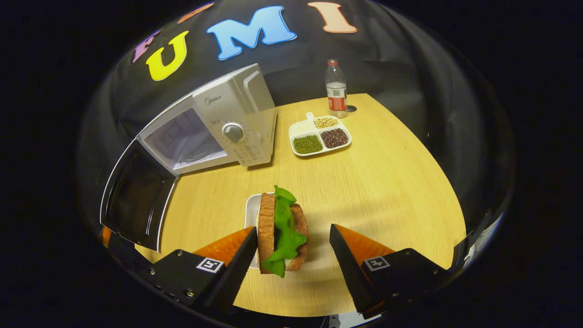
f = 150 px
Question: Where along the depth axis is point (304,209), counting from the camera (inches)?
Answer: Approximately 10.8 in.

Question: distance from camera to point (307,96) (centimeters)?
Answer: Approximately 56.8 cm.

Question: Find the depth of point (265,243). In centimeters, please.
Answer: Approximately 12.2 cm.

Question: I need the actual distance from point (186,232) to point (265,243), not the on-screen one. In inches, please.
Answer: Approximately 13.5 in.

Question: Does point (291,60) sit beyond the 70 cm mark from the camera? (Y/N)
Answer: N.

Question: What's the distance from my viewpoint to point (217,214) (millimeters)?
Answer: Approximately 309 mm.

